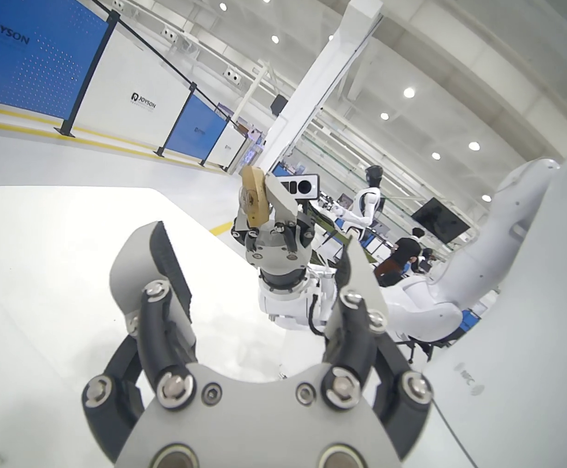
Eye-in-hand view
> Check whether the distance from the camera to the spot at pixel [344, 150] is below 9.6 ft.
a: No
b: Yes
a
> When you look at this picture and think about how far things are from the camera, which would you say is nearer, the brass lock at [254, 198] or the spot at pixel [307, 29]?
a: the spot at pixel [307, 29]
b: the brass lock at [254, 198]
b
> Roughly how far is the brass lock at [254, 198] from the spot at pixel [425, 49] in the actual scene?
a: 22 ft
b: 11 ft
a
> distance the spot at pixel [178, 156] and the spot at pixel [438, 94]
a: 21 ft
b: 11 ft
c: 3 ft
d: 6 ft
a
> How far is the spot at pixel [438, 94] from me, looking through this camera?
a: 18 ft
b: 8 ft
c: 2 ft
d: 4 ft
a
> Could you figure out which of the spot at pixel [178, 156] and the spot at pixel [344, 94] is farther away?
a: the spot at pixel [344, 94]
b: the spot at pixel [178, 156]
a
> How far off is the spot at pixel [425, 49] from whoever took this picture?
a: 32 ft
b: 22 ft
c: 16 ft
c
> The spot at pixel [307, 29] is how far from the spot at pixel [344, 94]?
a: 3 ft
b: 6 ft
b
